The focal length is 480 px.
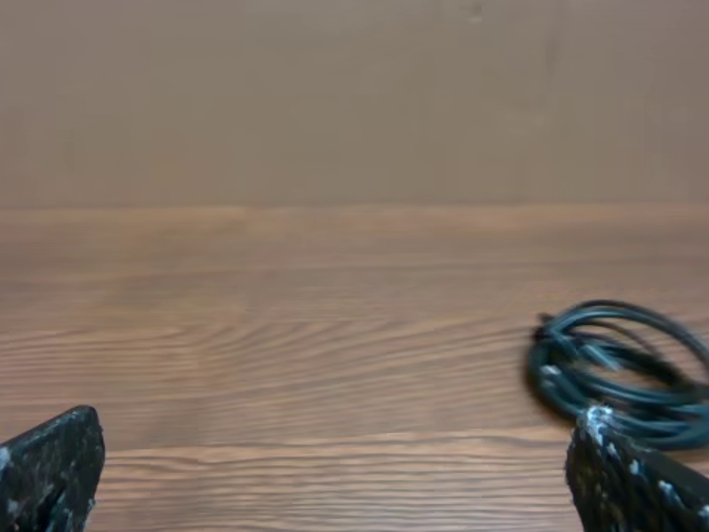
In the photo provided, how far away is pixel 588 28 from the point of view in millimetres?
557

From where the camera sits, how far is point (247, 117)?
0.56 meters

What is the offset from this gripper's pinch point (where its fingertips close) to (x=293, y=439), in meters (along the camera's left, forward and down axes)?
(0.035, 0.203, 0.074)

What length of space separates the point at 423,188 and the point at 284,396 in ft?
1.26

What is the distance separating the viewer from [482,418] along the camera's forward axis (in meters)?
0.32

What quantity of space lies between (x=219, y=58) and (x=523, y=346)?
43.3 cm

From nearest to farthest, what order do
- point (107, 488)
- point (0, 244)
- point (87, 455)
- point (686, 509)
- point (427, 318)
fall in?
point (686, 509) < point (87, 455) < point (107, 488) < point (427, 318) < point (0, 244)

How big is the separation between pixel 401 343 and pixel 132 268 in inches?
10.95

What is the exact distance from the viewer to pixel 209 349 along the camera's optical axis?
36.8 centimetres

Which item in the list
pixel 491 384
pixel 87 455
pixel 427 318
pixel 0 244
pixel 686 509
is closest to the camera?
pixel 686 509

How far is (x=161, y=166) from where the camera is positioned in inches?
22.77

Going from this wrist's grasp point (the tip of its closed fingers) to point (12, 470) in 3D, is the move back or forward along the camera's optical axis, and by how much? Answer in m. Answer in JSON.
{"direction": "back", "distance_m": 0.027}

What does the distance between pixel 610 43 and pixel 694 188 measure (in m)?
0.26

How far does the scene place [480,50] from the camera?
1.823 ft

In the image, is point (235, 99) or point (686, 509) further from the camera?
point (235, 99)

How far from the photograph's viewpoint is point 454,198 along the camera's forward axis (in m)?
0.64

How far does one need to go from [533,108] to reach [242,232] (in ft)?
1.26

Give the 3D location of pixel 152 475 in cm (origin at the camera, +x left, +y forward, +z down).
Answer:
(11.6, 27.1, 12.0)

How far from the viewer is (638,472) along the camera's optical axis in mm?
75

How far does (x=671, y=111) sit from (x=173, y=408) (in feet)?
2.21

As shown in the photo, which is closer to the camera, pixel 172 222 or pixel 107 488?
pixel 107 488

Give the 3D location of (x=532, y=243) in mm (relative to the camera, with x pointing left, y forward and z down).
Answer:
(-200, 544, -26)

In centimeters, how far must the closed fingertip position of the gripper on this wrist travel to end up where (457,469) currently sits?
21.7

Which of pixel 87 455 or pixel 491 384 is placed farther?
pixel 491 384

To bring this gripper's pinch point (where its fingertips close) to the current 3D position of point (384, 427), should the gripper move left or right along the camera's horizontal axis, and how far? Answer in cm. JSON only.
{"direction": "right", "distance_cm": 2.3}

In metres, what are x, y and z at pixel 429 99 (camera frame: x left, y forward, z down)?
(-0.089, 0.576, -0.199)

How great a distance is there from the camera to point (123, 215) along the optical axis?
0.58 meters
